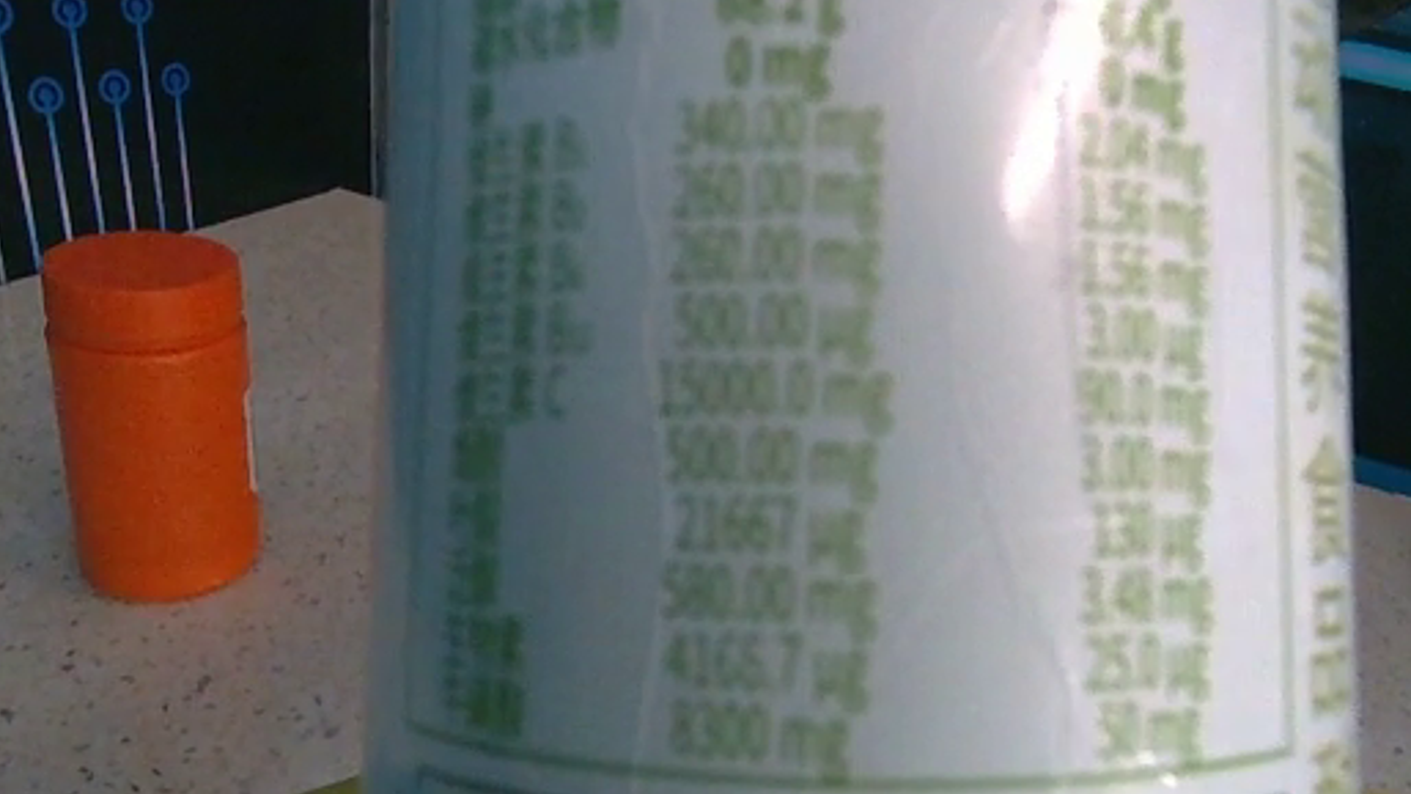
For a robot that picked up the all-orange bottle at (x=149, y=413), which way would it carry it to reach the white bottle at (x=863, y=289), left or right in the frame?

right

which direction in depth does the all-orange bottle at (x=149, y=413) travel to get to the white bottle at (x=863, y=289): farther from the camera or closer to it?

closer

